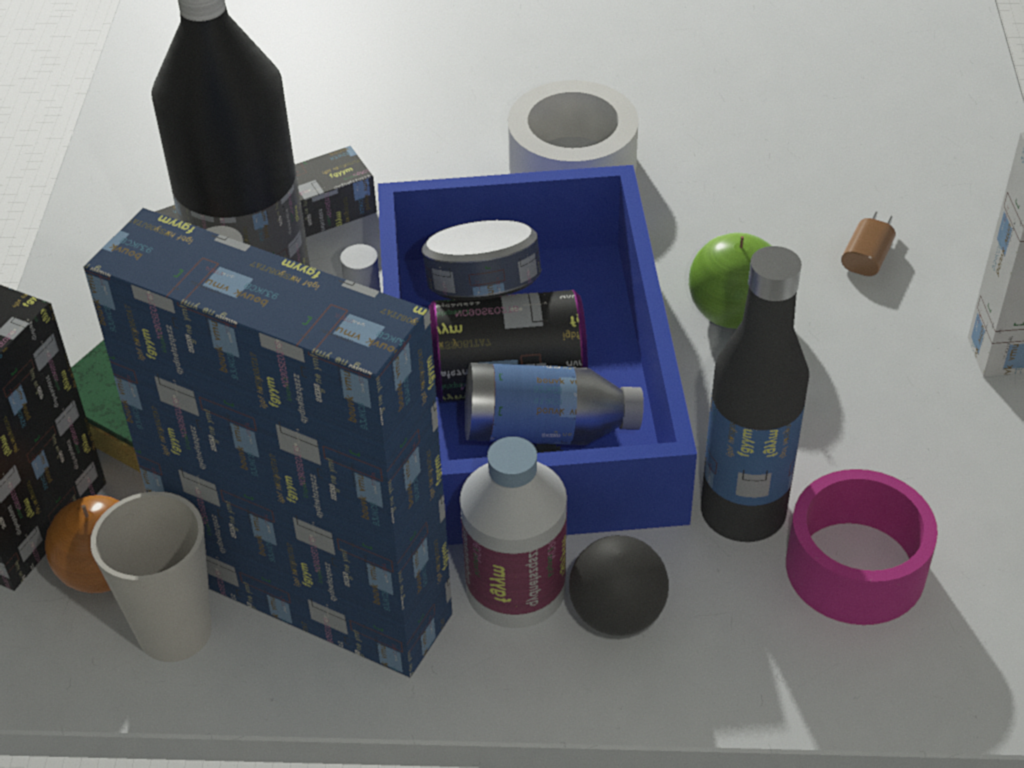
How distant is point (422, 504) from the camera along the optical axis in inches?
38.32

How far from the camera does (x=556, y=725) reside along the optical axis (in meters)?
1.032

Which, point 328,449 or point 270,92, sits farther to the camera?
point 270,92

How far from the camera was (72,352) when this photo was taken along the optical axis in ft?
4.149

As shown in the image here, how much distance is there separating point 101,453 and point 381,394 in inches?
15.82

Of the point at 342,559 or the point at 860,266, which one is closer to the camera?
the point at 342,559

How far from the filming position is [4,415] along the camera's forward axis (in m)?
1.036

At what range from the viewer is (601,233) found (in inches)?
52.07

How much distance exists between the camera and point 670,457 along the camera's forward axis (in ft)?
3.557

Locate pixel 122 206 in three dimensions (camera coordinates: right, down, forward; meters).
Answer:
(-0.326, -0.149, 1.381)

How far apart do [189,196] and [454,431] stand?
0.251 m

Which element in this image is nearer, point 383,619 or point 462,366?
point 383,619

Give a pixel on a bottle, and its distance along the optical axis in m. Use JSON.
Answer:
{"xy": [514, 536], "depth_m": 1.014}

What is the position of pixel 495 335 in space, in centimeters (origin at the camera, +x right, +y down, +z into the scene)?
(-1.2, -3.4, 116.8)

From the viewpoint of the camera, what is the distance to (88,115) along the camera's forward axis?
146.7 centimetres

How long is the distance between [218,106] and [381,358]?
0.973ft

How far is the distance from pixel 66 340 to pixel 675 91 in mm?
577

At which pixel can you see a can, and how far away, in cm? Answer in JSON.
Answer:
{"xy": [482, 260], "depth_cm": 117.2}

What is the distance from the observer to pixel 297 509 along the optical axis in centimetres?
98.1
